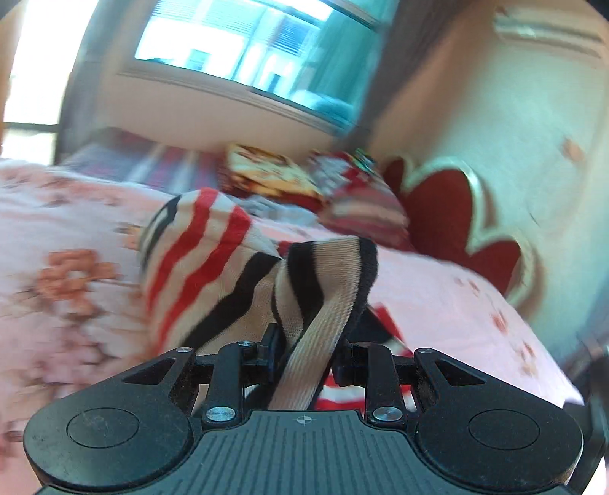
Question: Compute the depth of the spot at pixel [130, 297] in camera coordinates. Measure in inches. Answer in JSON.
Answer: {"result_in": 9.7}

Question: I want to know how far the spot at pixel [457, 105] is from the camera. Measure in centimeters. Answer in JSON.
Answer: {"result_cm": 152.6}

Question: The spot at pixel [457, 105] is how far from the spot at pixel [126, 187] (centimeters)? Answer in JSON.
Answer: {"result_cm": 199.9}

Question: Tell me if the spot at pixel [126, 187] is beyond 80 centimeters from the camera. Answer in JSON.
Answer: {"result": false}

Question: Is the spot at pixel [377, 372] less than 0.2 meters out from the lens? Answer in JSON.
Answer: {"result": true}

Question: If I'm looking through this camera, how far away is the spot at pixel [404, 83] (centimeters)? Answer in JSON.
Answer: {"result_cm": 165.0}

